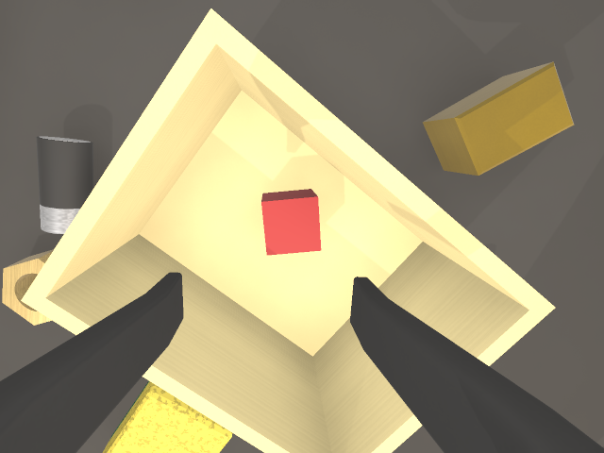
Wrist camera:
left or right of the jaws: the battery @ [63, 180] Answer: left
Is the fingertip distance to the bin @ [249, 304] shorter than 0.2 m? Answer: yes
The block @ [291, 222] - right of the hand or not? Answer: yes
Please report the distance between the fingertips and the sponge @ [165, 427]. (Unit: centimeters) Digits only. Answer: 13.2
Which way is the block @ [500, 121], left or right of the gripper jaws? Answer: right
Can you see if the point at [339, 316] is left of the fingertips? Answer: no
